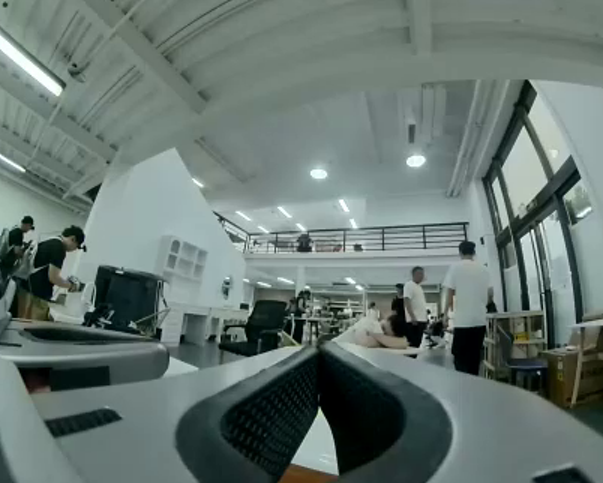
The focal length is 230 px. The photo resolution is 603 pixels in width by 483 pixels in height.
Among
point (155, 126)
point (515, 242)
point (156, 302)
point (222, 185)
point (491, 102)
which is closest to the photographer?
point (155, 126)

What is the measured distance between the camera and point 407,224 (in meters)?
6.153

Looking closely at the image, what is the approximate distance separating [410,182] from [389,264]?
266.3 cm

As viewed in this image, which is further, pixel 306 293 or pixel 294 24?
pixel 306 293

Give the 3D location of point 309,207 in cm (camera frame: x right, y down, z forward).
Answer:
(26.4, -111.7, 742.3)

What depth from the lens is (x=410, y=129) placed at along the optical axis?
4003mm

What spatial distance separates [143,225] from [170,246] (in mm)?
572

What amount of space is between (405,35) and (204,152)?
6.717m

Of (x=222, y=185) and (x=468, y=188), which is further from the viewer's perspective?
(x=222, y=185)

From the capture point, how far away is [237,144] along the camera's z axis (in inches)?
245.91

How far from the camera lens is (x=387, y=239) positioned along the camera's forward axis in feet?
20.445

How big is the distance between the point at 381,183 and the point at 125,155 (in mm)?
6333

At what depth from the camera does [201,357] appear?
9.670ft

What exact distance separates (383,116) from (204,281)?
17.664ft

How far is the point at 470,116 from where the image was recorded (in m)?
3.317

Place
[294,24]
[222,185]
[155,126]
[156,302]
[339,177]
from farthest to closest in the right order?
[222,185] > [339,177] > [156,302] > [155,126] > [294,24]

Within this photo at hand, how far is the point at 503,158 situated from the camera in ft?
11.902

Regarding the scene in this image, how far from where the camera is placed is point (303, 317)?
4.882 m

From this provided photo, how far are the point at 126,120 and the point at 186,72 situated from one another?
116.4 cm

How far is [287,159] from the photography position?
6587 mm

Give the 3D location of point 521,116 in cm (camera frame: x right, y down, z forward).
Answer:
(374.3, -215.9, 253.0)

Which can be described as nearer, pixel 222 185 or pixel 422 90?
pixel 422 90

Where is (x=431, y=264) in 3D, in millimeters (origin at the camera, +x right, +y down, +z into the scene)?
(3370, 635, 5336)
